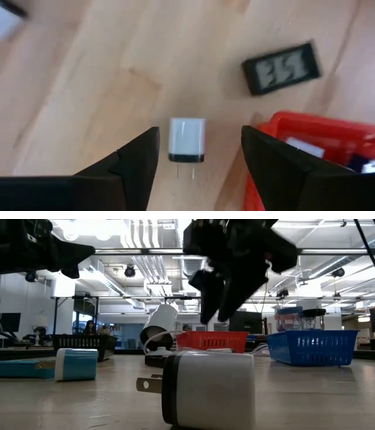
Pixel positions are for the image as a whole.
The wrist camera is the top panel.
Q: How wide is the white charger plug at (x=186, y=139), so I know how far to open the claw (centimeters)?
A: 3 centimeters
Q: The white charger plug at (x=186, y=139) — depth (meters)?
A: 0.15 meters
